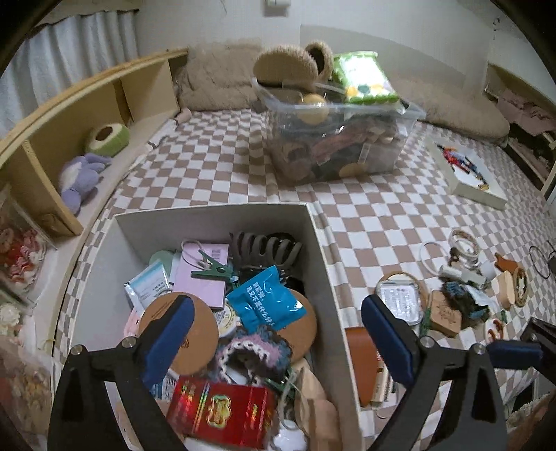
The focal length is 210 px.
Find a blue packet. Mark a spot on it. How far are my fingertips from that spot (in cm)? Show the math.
Where the fingertips would meet: at (275, 294), depth ≈ 13.1 cm
Blue packet: at (261, 299), depth ≈ 21.8 cm
Forward = object depth - fingertip depth = 21.8 - 13.1 = 8.7 cm
Right of the fingertips ≈ -1.5 cm
Down from the fingertips ≈ 3.0 cm
Distance = √(forward² + right² + down²) = √(8.7² + (-1.5)² + 3.0²) = 9.3 cm
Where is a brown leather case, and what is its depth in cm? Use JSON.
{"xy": [361, 346], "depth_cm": 22.7}
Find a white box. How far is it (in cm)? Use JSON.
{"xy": [136, 235], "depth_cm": 25.9}
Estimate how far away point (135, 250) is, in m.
0.278
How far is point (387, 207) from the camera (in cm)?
41.7
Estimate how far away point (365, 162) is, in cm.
46.2
